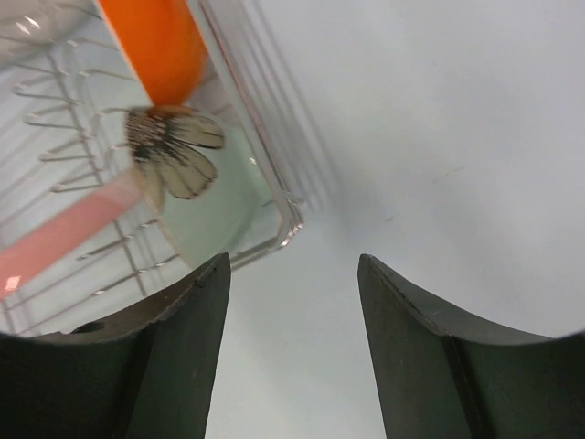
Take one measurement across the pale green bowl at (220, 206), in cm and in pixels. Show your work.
Real size ≈ 9.8 cm
Edges: (167, 106), (233, 250)
Size in the image = sqrt((233 - 167)^2 + (250 - 106)^2) = 158 px
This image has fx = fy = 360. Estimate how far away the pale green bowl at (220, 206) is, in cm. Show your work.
Distance = focal length * real size / size in the image = 360 * 9.8 / 158 = 22.3 cm
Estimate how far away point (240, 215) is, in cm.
23.5
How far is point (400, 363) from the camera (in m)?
0.09
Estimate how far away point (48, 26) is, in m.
0.37
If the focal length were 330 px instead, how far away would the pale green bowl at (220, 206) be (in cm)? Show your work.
Distance = focal length * real size / size in the image = 330 * 9.8 / 158 = 20.5 cm
